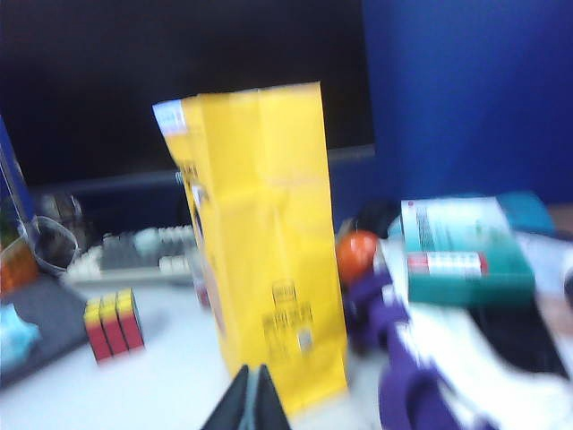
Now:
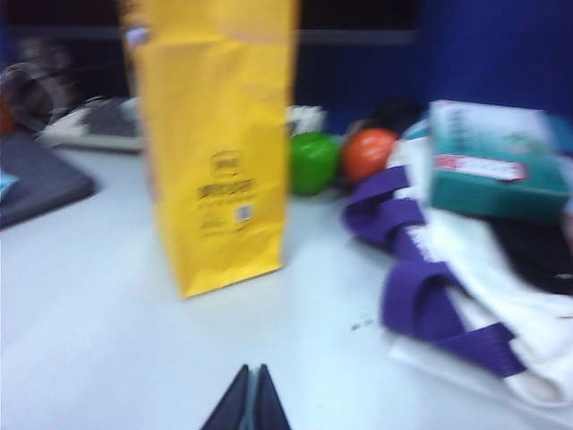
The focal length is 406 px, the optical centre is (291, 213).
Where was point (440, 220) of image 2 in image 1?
[424, 315]
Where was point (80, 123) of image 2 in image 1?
[99, 259]
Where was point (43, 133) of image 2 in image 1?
[67, 272]
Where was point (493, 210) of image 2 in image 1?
[470, 299]
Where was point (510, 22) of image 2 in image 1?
[464, 118]
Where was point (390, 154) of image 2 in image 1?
[375, 253]
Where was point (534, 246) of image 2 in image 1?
[513, 330]
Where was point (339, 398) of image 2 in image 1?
out of view
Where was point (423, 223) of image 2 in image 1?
[409, 320]
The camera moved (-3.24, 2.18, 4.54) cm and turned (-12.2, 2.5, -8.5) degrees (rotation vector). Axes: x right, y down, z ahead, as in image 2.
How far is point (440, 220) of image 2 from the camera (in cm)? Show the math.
Match in image 1: (424, 315)
Lens distortion: small
Corrected for the turn = (424, 315) rotated by (12.2, -2.5, 8.5) degrees = (391, 242)
Disparity in x = 391 − 440 = -49 px
Pixels from centre = 391 − 291 = 100 px
Depth = (focal length × move right − pixels from centre × move ahead) ÷ disparity = (406 × (-3.24) − 100 × 4.54) ÷ (-49) = (-1315.44 − 454) ÷ (-49) = -1769.44 ÷ (-49) = 36.1 cm
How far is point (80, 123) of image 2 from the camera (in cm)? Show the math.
Match in image 1: (99, 259)
Lens distortion: small
Corrected for the turn = (99, 259) rotated by (12.2, -2.5, 8.5) degrees = (77, 141)
Disparity in y = 141 − 123 = 18 px
Pixels from centre = 141 − 213 = -72 px
Depth = (focal length × move down − pixels from centre × move ahead) ÷ disparity = (406 × 2.18 − (-72) × 4.54) ÷ 18 = (885.08 − (-326.88)) ÷ 18 = 1211.96 ÷ 18 = 67.3 cm
